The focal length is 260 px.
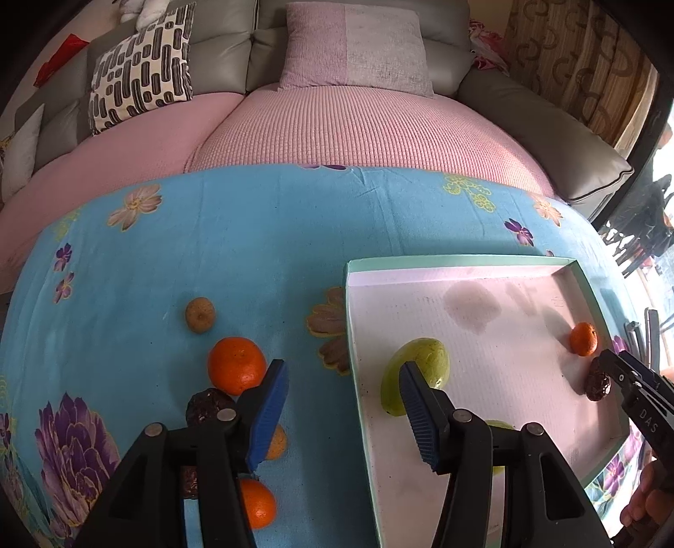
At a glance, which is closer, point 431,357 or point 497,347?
point 431,357

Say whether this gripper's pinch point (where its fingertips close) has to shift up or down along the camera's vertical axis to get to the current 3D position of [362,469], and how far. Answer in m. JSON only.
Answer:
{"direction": "down", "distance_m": 0.077}

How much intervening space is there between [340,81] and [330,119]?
0.26 meters

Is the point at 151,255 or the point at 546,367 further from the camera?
the point at 151,255

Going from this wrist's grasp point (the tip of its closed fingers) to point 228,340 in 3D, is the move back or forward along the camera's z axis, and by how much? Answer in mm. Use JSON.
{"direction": "forward", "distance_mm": 22}

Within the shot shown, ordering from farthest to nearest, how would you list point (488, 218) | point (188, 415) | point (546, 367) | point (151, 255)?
1. point (488, 218)
2. point (151, 255)
3. point (546, 367)
4. point (188, 415)

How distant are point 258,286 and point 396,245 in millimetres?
129

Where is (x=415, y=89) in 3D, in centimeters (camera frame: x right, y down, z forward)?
(19.1, -54.1, 49.0)

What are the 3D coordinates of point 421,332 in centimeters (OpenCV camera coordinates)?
(6.1, 2.7, 19.1)

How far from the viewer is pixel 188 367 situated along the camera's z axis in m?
0.16

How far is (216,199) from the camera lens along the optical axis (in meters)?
0.25

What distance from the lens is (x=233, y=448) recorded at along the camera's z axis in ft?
0.20

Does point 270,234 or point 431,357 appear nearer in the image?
point 431,357

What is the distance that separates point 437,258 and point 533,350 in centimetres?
13.0

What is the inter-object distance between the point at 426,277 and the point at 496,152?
394 millimetres

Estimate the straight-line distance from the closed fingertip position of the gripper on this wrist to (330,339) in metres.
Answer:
0.06

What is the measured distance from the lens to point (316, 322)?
19.3cm

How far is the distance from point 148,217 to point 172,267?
0.10 meters

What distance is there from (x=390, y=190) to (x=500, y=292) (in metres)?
0.16

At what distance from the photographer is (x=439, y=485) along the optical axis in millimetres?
134

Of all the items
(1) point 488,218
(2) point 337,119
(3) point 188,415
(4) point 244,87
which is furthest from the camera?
(4) point 244,87

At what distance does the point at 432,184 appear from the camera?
0.29m

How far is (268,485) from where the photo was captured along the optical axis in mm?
129

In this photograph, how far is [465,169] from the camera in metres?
0.36

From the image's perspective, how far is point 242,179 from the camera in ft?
0.87

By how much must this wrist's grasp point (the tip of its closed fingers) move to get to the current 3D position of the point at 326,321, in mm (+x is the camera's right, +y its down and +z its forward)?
(-11, -17, 64)

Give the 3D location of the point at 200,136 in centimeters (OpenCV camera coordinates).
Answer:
(-29.5, -33.5, 40.4)
